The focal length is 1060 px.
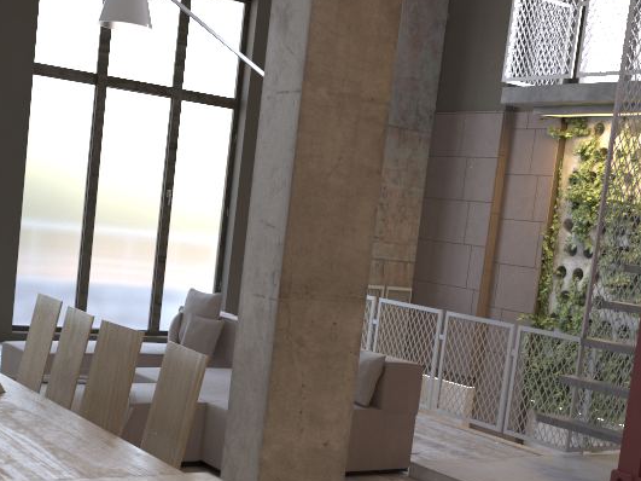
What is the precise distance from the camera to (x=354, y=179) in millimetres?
5123

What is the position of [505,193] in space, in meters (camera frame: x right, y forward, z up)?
(2.08, 12.18, 0.51)

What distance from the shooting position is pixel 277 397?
195 inches

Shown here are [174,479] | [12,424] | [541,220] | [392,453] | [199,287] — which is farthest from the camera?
[199,287]

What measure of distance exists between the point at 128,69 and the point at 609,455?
6.95 m

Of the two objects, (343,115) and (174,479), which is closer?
(174,479)

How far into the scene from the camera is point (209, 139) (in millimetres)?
12982

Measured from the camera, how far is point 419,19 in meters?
12.8

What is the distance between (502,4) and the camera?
12.3m

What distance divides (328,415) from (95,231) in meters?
7.57

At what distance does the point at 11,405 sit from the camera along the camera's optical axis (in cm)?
388

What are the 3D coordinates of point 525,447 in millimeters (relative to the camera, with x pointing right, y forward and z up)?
(1724, 8887, -1744)

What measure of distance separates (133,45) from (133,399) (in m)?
6.66

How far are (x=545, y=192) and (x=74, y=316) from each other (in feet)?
26.0

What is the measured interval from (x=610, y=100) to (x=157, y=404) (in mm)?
7339

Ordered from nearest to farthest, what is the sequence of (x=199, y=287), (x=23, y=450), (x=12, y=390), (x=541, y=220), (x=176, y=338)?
(x=23, y=450) < (x=12, y=390) < (x=176, y=338) < (x=541, y=220) < (x=199, y=287)

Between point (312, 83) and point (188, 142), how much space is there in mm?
8048

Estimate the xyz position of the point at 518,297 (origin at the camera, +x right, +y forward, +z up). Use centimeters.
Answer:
(219, 1187, -65)

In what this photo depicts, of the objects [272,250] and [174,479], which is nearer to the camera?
[174,479]

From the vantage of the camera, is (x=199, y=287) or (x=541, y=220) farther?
(x=199, y=287)

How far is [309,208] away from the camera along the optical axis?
4.98 m

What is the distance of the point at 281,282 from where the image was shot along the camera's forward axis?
492 centimetres

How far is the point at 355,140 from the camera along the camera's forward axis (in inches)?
201
